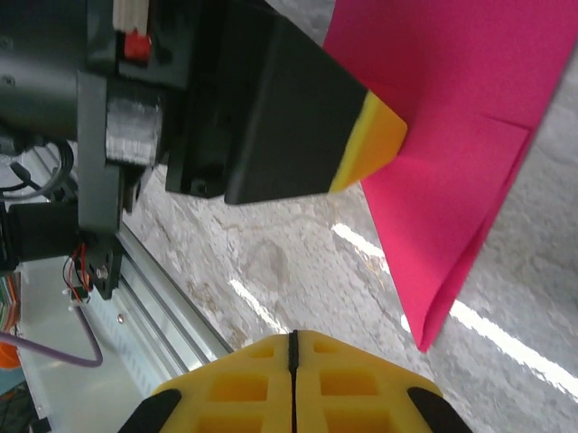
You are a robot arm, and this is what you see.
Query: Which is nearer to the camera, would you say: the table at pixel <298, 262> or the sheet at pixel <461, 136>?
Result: sheet
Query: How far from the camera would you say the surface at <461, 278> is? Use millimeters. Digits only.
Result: 129
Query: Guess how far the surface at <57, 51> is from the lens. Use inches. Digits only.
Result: 3.4
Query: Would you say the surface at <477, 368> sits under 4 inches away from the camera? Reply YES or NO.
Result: NO
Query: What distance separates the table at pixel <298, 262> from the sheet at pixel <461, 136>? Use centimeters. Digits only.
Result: 9.8
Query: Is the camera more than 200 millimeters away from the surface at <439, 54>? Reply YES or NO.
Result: NO
